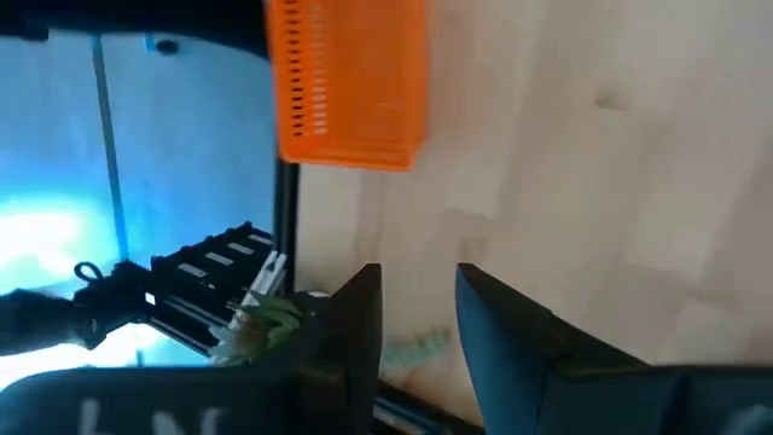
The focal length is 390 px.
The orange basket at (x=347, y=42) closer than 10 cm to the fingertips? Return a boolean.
false
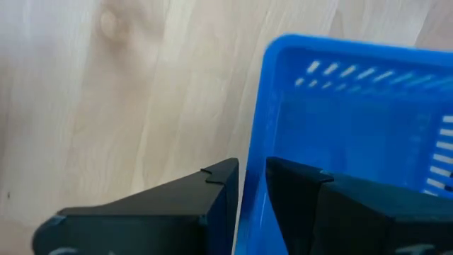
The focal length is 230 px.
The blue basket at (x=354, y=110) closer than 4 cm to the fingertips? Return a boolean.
false
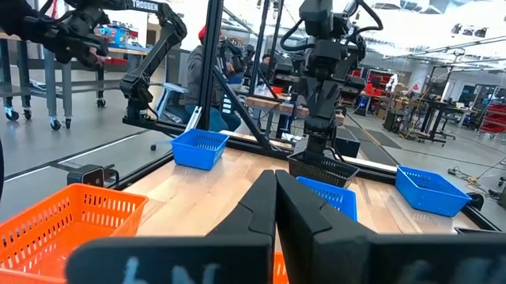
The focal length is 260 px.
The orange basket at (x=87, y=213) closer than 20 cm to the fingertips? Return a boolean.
false
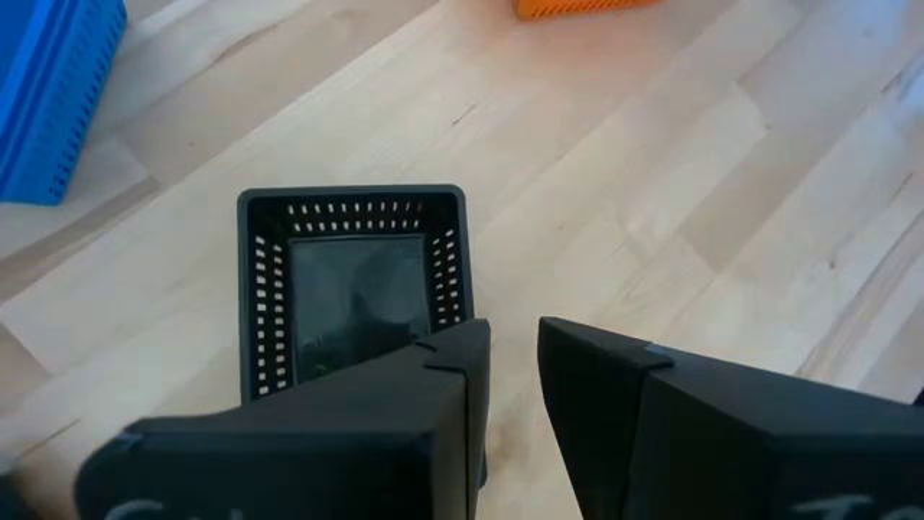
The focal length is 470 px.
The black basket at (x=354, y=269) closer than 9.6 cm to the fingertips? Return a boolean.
false
